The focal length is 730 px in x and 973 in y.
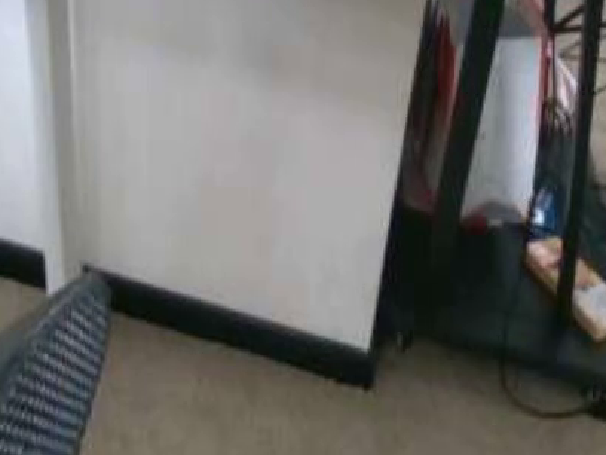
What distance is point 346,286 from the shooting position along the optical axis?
3.340 feet

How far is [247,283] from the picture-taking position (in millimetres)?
1049

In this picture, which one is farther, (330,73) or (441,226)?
(441,226)

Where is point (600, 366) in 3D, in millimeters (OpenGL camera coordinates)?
(451, -158, -1067)

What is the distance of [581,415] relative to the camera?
1093mm

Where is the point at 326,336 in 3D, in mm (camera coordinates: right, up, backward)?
(36, -120, -1059)

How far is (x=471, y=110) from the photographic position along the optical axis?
1002 millimetres

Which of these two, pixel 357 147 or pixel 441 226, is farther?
pixel 441 226

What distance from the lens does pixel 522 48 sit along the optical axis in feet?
3.54

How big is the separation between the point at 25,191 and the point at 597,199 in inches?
41.07

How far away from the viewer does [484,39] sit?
37.88 inches

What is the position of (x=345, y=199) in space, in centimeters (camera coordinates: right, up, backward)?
(5.9, 2.7, -96.5)

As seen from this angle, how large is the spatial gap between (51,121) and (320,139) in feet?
1.09

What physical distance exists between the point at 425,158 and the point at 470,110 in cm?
22.5

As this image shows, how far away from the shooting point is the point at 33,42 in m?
0.85

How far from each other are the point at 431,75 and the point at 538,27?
0.18 m

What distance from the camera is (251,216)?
1004 mm

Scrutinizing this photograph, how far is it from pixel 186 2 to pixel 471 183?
1.638 feet

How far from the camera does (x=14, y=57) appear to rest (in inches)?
38.72

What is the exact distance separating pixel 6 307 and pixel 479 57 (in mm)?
730
